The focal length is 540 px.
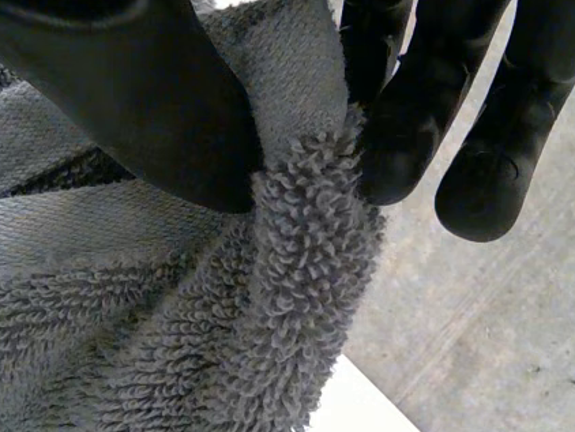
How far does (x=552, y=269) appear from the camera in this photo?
1.989 ft

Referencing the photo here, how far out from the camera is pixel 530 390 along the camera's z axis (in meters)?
0.59

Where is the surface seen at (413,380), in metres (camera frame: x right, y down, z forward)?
(0.160, 0.209, 0.665)

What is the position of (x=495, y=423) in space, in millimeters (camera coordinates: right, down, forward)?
(243, 242, 605)

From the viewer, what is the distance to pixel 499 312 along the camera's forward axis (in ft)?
2.06

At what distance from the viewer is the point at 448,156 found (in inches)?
27.32

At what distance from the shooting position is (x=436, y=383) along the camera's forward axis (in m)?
0.65

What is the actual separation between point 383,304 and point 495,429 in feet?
0.66

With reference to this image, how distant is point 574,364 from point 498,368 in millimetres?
82

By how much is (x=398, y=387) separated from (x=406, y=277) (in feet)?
0.47

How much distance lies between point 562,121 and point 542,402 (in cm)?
32.8

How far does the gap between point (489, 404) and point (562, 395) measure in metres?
0.08

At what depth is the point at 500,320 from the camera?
624 millimetres

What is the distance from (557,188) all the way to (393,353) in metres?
0.28

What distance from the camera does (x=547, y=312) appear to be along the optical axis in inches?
23.61

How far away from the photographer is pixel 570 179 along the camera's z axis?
614mm

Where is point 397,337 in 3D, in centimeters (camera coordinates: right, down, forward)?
(14.2, 15.7, 68.6)

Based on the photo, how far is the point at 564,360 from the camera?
581 mm
